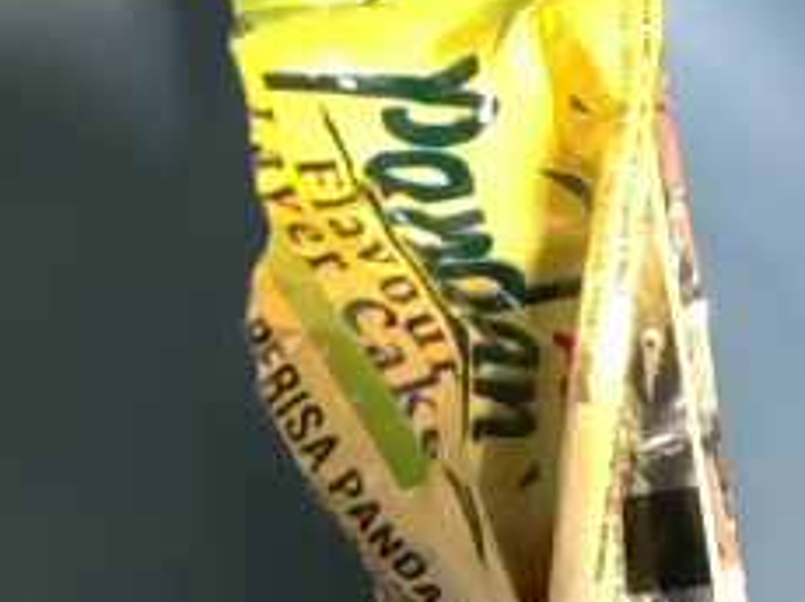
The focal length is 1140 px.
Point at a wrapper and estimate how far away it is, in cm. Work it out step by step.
Location: (474, 313)
Endpoints: (284, 442), (712, 389)
Span in the image = sqrt((712 - 284)^2 + (442 - 389)^2) = 431 px
Actual span ≈ 4.0 cm
Depth = focal length * actual span / span in the image = 1140 * 4.0 / 431 = 10.6 cm
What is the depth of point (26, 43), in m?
0.131
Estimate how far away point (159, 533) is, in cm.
13.1
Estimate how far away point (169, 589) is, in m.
0.130
